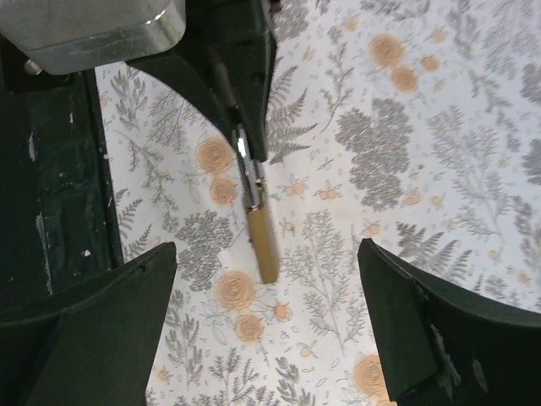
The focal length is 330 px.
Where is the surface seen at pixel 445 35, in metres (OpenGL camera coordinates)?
(0.210, 0.206, -0.396)

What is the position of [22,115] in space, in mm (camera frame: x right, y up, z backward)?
(-271, 100, -358)

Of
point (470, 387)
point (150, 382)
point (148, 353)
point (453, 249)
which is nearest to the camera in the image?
point (470, 387)

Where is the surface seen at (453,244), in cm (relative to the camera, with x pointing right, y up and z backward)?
(20.3, -4.2, -36.7)

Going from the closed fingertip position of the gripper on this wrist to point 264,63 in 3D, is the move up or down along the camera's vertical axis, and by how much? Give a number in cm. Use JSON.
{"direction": "up", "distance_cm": 8.4}

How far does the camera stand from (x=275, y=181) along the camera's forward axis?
1.195 feet

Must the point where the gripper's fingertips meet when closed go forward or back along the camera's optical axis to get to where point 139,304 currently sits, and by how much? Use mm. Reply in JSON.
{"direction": "back", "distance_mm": 42}

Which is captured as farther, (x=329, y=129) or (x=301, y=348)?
(x=329, y=129)

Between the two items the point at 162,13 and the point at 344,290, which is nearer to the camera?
the point at 162,13

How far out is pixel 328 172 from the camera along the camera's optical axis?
1.209 ft

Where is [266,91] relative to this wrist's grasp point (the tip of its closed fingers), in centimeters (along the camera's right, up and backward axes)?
(-0.1, 7.9, -2.5)

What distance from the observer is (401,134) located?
14.90 inches

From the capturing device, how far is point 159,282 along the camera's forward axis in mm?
127

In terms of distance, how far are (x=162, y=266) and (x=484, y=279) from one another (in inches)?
14.51

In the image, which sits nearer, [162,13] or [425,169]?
[162,13]

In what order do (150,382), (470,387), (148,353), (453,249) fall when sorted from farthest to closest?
(453,249), (150,382), (148,353), (470,387)

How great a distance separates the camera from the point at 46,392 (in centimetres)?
6.7

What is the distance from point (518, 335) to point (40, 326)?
8.5 centimetres

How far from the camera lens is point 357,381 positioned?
1.130 ft

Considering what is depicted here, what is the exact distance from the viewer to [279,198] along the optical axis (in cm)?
36.2

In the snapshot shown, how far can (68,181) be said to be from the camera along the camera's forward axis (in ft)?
1.162

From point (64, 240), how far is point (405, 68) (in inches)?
16.81

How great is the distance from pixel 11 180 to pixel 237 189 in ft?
0.787

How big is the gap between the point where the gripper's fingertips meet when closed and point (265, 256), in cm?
5.4

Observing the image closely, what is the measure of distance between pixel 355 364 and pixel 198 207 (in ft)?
0.770

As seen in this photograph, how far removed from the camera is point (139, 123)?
0.363 meters

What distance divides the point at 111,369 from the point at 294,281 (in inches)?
10.82
